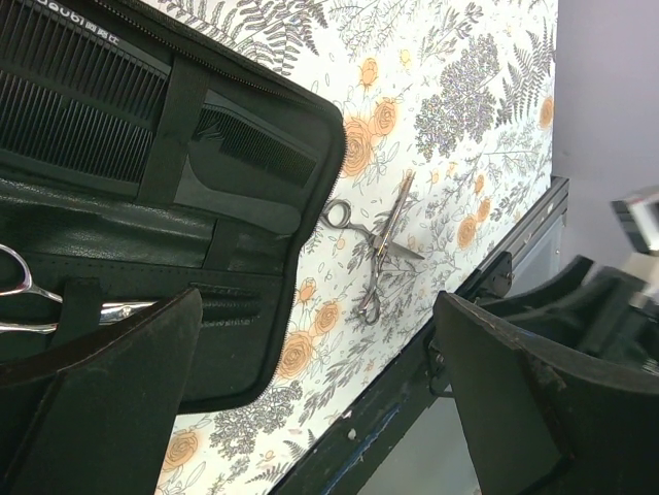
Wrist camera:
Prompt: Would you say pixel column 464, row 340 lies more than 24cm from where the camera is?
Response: No.

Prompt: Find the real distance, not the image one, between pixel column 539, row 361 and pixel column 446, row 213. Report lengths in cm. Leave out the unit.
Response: 36.2

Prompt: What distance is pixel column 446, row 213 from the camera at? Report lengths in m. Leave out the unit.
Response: 0.428

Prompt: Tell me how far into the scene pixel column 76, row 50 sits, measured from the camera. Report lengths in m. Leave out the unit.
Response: 0.165

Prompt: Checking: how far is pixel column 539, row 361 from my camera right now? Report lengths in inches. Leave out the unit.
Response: 3.2

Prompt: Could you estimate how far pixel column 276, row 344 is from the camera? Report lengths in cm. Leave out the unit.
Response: 29.1

